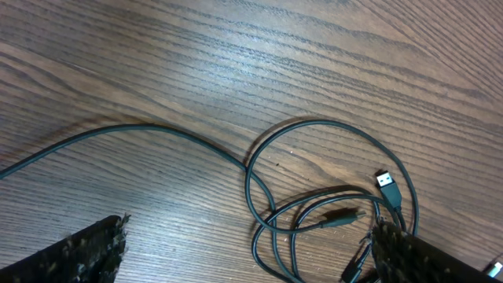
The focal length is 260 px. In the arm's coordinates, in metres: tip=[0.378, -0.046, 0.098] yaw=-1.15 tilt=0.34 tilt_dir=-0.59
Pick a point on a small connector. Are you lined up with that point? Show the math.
Small connector: pixel (387, 184)
Going straight down, the gripper lands at: (211, 149)
Offset right in the picture ≈ 0.169 m
Offset up in the picture ≈ -0.047 m
Picture right, in the arm's axes = (cos(yaw), sin(yaw)) = (cos(-1.15), sin(-1.15)) = (0.408, -0.913)
Picture up, in the arm's axes = (-sin(yaw), cos(yaw)) = (0.913, 0.408)
Move = offset right * picture right + offset up * picture up = 0.169 * (0.408, -0.913) + (-0.047) * (0.913, 0.408) = (0.026, -0.173) m
Target = tip + move = (0.378, -0.046) + (0.026, -0.173) = (0.404, -0.219) m
Length of the move = sqrt(0.026^2 + (-0.173)^2) = 0.175 m
Lined up (within 0.02 m)? 0.175 >= 0.02, so no
